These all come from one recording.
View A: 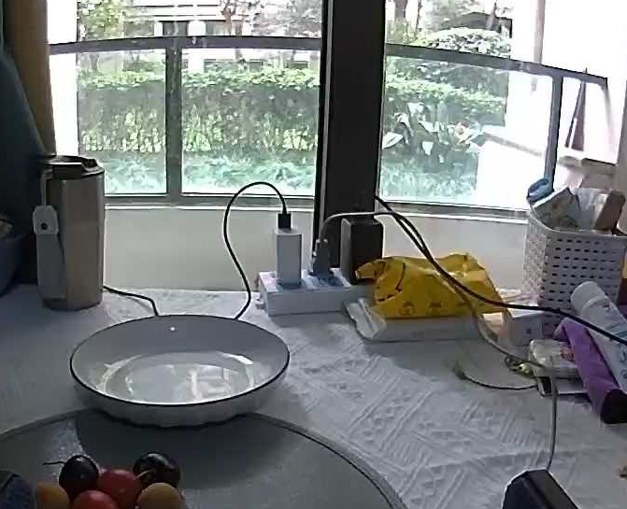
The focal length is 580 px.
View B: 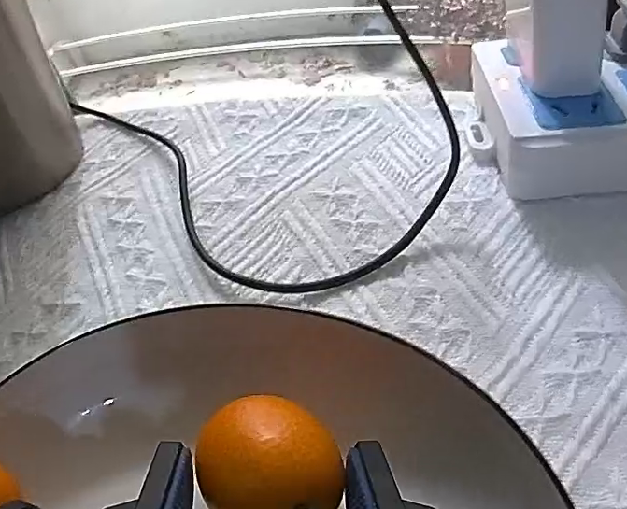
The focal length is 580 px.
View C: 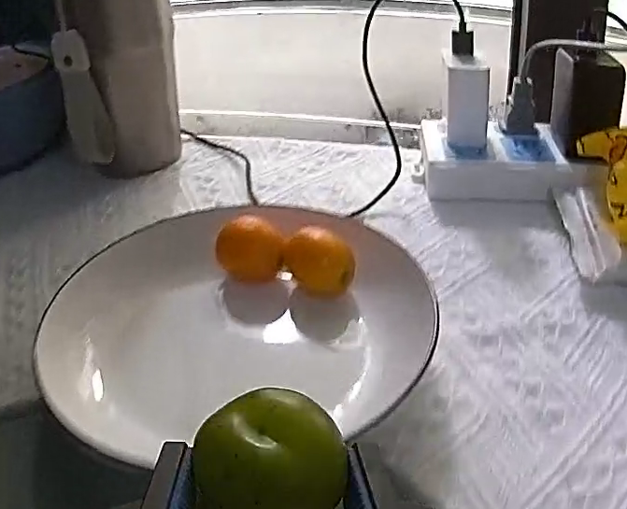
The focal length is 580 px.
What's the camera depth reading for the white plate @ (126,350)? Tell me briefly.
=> Its depth is about 26.0 centimetres.
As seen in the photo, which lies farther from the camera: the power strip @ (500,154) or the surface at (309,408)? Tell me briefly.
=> the power strip @ (500,154)
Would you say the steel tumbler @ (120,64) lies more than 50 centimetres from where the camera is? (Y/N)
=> N
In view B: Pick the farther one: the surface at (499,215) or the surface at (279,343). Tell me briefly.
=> The surface at (499,215) is farther.
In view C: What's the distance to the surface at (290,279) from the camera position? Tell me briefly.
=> I'd say 30.0 centimetres.
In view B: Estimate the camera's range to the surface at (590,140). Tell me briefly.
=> That's 17.6 centimetres.
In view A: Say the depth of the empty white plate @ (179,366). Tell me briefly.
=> Estimated at 48.1 centimetres.
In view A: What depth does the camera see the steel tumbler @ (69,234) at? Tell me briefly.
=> The camera is 56.8 centimetres from the steel tumbler @ (69,234).
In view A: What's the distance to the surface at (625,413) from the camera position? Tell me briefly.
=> 41.4 centimetres, roughly.
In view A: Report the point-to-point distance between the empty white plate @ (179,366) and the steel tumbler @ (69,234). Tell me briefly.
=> Around 20.4 centimetres.
